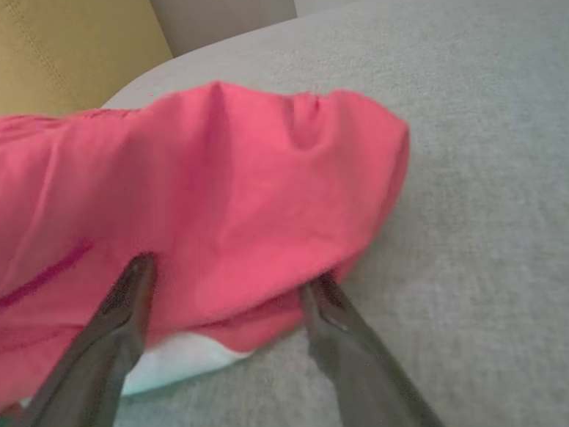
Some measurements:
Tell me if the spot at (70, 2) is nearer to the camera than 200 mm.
no
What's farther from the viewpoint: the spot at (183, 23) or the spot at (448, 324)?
The spot at (183, 23), it's more distant.
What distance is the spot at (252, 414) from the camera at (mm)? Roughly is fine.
Close to 92 mm.
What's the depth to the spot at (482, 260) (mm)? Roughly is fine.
117 mm, roughly.
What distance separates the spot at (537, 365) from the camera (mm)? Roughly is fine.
Depth: 93 mm.
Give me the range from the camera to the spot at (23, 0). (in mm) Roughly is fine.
The depth is 381 mm.
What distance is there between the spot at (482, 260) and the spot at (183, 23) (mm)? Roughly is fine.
They're about 700 mm apart.
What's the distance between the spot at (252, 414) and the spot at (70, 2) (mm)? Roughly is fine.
I get 529 mm.
